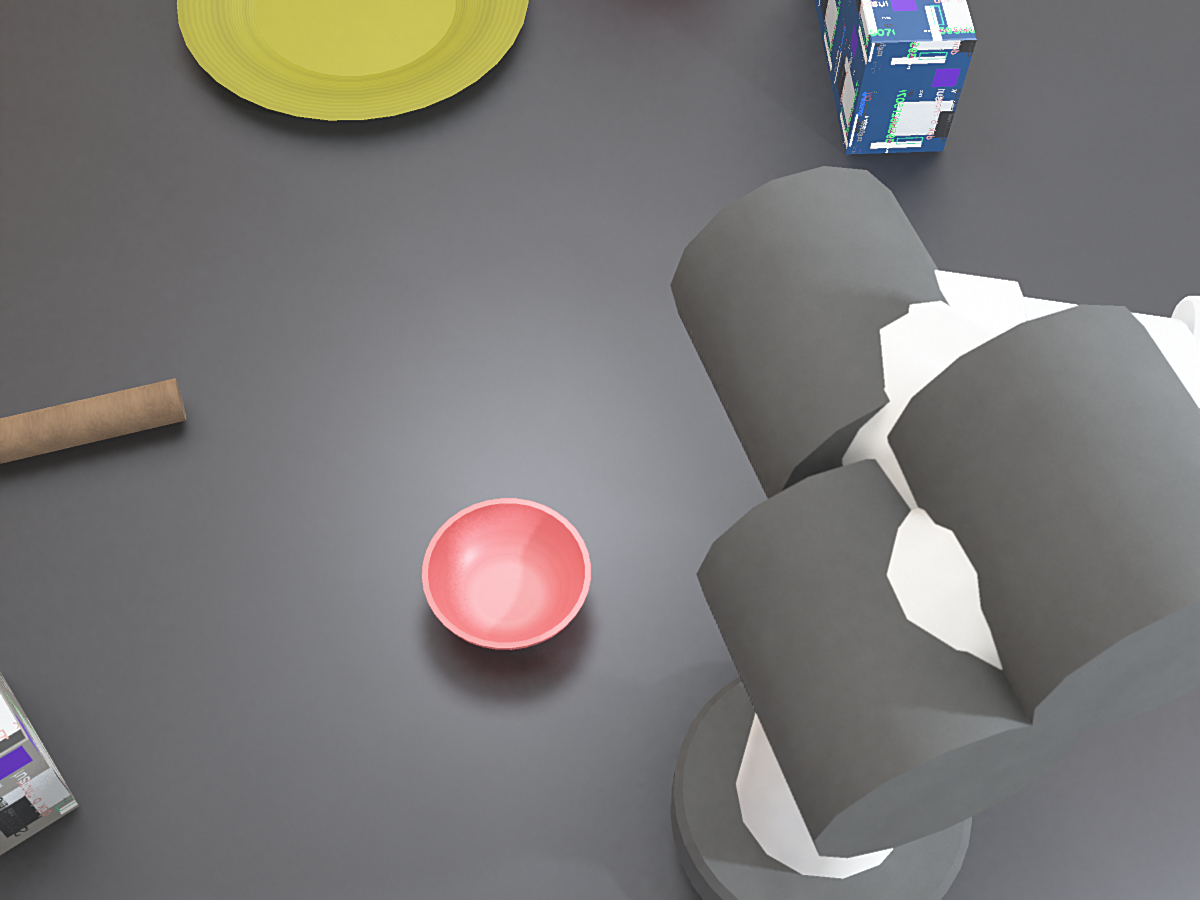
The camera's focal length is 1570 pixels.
distance camera to the bowl at (506,573)	85 centimeters
shallower of the spot at pixel (391,66) and the spot at pixel (764,747)	the spot at pixel (764,747)
farther of the spot at pixel (420,54) and the spot at pixel (683,621)	the spot at pixel (420,54)
the spot at pixel (1014,291) depth estimate	66 centimeters
depth to the spot at pixel (521,394)	92 centimeters
